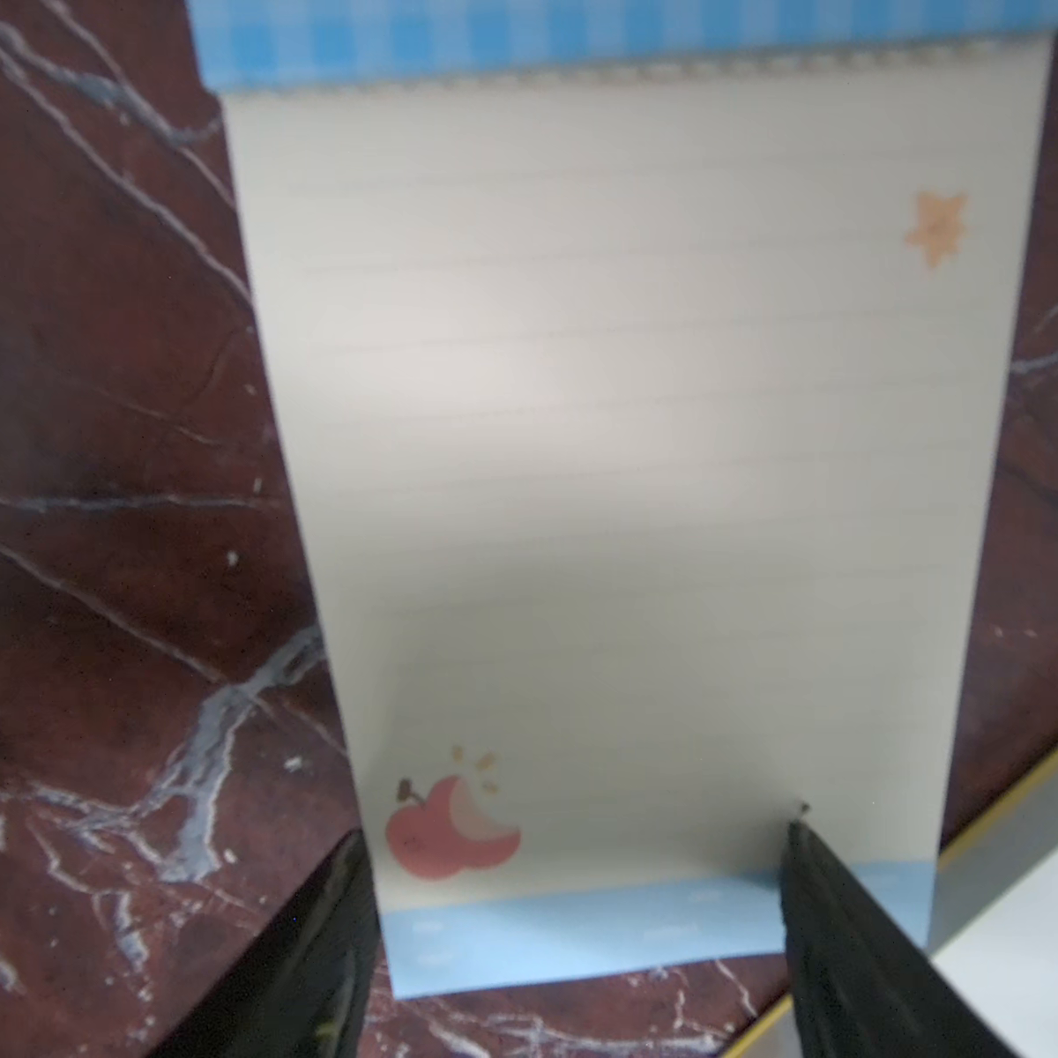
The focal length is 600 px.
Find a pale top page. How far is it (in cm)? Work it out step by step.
Pixel: (638, 380)
Edges: (637, 81), (693, 877)
Size in the image = √((693 − 637)² + (877 − 81)²) = 798 px
True size ≈ 10.5 cm
Distance from the camera = focal length × true size ÷ size in the image = 600 × 10.5 ÷ 798 = 7.9 cm
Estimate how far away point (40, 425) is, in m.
0.09
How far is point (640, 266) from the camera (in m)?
0.07
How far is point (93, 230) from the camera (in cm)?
8.2
